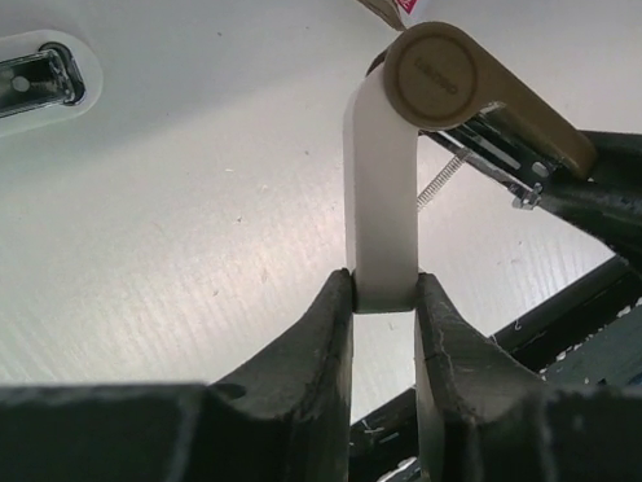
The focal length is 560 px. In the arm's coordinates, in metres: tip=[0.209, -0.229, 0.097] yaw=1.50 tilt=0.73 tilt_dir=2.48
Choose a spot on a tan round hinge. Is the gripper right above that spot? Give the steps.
Tan round hinge: at (442, 78)
Spot straight below the gripper: (287, 204)
Error right in the picture ≈ 0.012 m
Error up in the picture ≈ 0.053 m
Picture right, in the arm's axes = (cos(yaw), sin(yaw)) = (cos(1.50), sin(1.50)) = (0.071, 0.997)
Picture up, in the arm's axes = (-sin(yaw), cos(yaw)) = (-0.997, 0.071)
Move = error right * picture right + error up * picture up = 0.012 * (0.071, 0.997) + 0.053 * (-0.997, 0.071) = (-0.052, 0.016) m
Goal = tip + move = (0.209, -0.229) + (-0.052, 0.016) = (0.157, -0.213) m
Distance to move = sqrt((-0.052)^2 + 0.016^2) = 0.054 m
Lined up (within 0.02 m)? 0.054 >= 0.02, so no
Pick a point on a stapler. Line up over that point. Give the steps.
Stapler: at (381, 195)
Spot straight below the gripper: (287, 204)
Error right in the picture ≈ -0.004 m
Error up in the picture ≈ 0.026 m
Picture right, in the arm's axes = (cos(yaw), sin(yaw)) = (cos(1.50), sin(1.50)) = (0.071, 0.997)
Picture up, in the arm's axes = (-sin(yaw), cos(yaw)) = (-0.997, 0.071)
Move = error right * picture right + error up * picture up = -0.004 * (0.071, 0.997) + 0.026 * (-0.997, 0.071) = (-0.026, -0.002) m
Goal = tip + move = (0.209, -0.229) + (-0.026, -0.002) = (0.183, -0.231) m
Distance to move = sqrt((-0.026)^2 + (-0.002)^2) = 0.026 m
Lined up before the move (within 0.02 m)? 0.026 >= 0.02, so no
